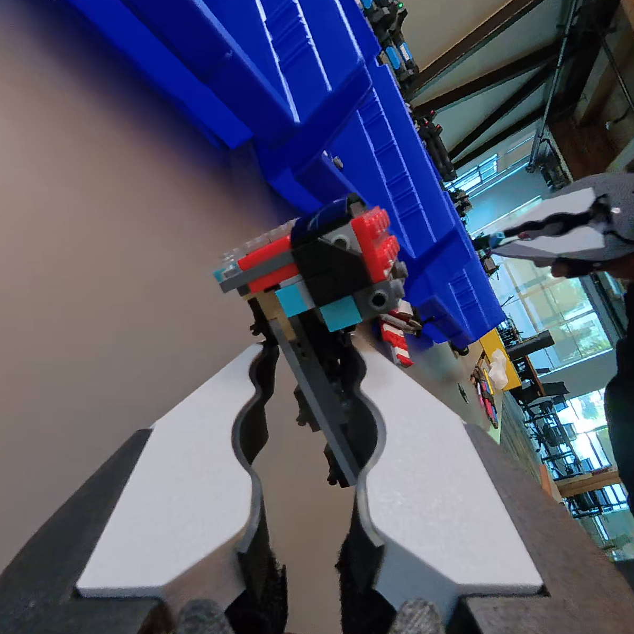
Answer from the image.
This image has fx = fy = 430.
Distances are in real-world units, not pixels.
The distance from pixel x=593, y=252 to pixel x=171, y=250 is 42 cm.
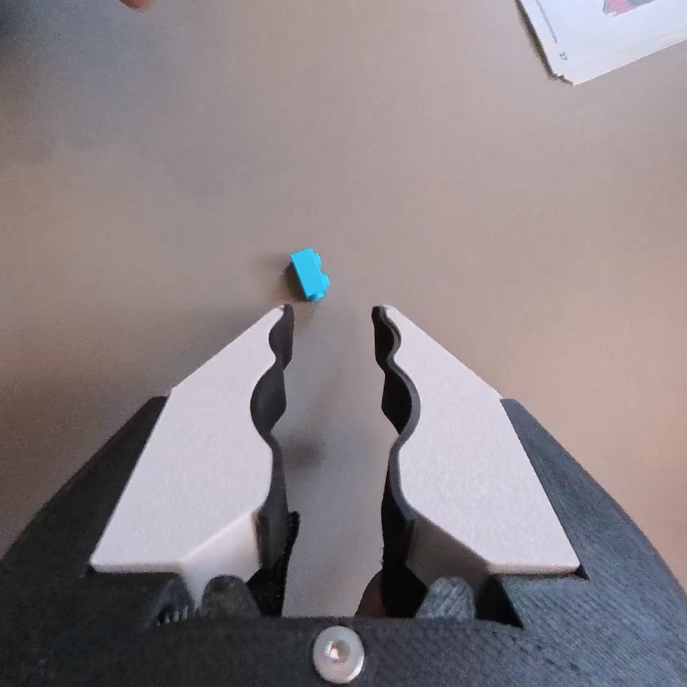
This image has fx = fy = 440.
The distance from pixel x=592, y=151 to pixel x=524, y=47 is 5 cm.
